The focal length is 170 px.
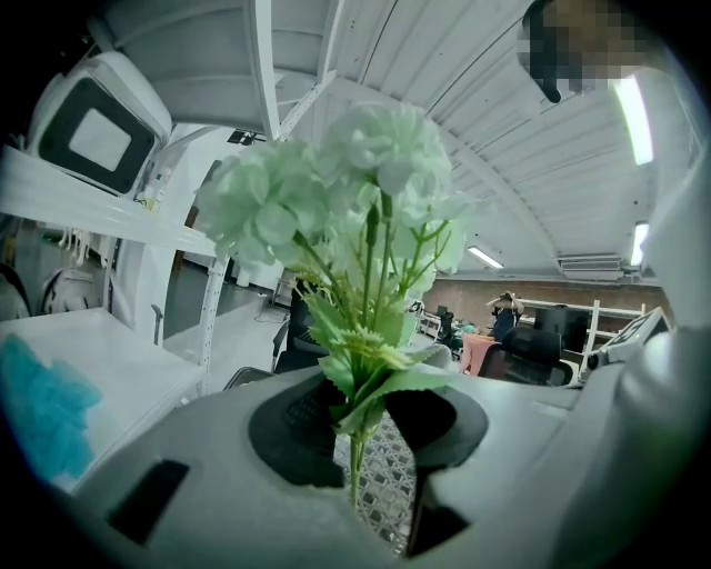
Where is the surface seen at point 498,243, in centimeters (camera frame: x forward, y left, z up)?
(298.0, -303.6, 84.3)

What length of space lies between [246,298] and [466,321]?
17.168 feet

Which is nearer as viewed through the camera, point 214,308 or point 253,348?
point 214,308

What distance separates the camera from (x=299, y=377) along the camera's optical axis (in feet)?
0.279

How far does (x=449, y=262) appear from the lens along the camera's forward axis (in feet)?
0.337

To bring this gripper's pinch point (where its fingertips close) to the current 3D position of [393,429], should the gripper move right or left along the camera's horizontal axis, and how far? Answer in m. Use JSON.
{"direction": "right", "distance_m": 0.097}

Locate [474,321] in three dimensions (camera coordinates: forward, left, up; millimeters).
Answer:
(3952, -3151, -1064)

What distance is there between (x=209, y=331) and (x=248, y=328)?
7.153 feet

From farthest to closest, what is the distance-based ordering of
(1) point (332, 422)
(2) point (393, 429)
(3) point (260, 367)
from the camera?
(3) point (260, 367), (2) point (393, 429), (1) point (332, 422)

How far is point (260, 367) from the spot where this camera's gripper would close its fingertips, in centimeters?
189.8

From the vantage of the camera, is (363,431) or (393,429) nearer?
(363,431)

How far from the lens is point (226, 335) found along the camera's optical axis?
5.264ft

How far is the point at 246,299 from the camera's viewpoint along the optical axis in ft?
8.328

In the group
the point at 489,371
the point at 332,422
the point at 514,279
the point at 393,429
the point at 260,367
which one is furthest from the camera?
the point at 514,279

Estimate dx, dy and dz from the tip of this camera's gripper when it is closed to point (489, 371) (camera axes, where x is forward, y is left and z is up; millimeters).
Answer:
(653, -755, -469)

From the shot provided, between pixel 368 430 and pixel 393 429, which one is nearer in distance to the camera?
pixel 368 430

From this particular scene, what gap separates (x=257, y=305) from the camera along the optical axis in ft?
9.155

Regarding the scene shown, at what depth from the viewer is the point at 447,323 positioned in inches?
164.39

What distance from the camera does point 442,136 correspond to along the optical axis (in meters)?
1.293

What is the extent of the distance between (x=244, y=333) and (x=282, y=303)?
2.086 meters

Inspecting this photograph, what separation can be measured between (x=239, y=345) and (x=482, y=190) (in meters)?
3.770

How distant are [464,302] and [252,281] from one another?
18.530 feet

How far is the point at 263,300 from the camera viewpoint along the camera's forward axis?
10.558 feet

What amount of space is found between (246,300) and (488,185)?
3.839m

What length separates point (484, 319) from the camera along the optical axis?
3.781 meters

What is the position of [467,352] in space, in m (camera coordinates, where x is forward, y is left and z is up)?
(2.028, -1.535, -0.997)

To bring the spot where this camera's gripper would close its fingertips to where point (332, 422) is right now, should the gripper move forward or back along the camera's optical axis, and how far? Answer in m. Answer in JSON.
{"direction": "back", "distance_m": 0.023}
